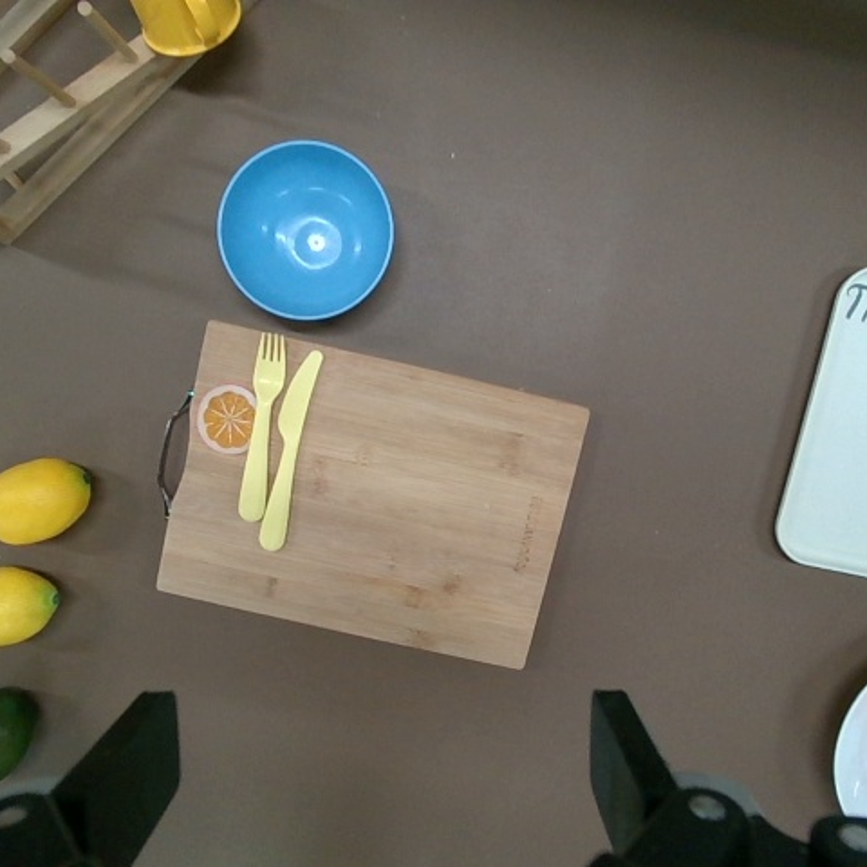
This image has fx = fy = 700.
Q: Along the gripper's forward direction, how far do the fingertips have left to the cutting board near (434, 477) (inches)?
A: The fingertips would draw even with the cutting board near (434, 477) after a forward move of 17.0 in.
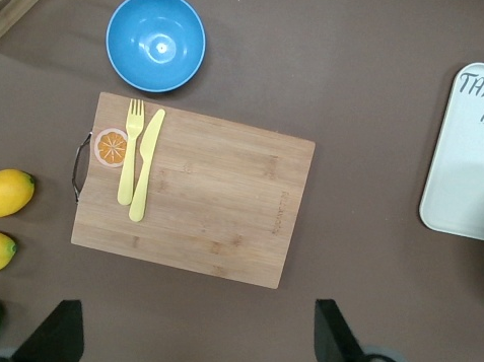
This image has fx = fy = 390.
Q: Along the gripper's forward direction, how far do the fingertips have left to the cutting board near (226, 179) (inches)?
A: The fingertips would draw even with the cutting board near (226, 179) after a forward move of 16.9 in.
